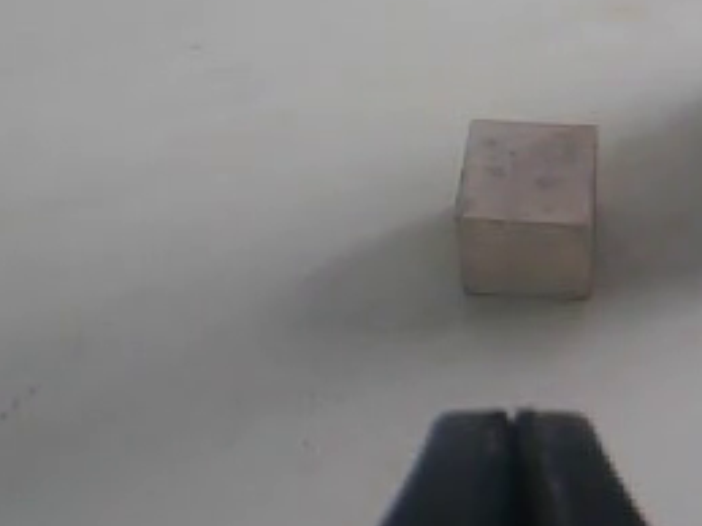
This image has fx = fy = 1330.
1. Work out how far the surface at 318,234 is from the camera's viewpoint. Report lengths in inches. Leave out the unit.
17.2
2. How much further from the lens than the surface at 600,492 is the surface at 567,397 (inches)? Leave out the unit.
11.4
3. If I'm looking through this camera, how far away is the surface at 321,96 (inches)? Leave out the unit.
18.6
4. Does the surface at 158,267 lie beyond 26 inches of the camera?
no
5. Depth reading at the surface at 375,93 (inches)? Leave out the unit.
18.5
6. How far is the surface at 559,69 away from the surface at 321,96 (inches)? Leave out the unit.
3.4
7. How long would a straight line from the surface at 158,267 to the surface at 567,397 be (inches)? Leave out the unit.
5.5
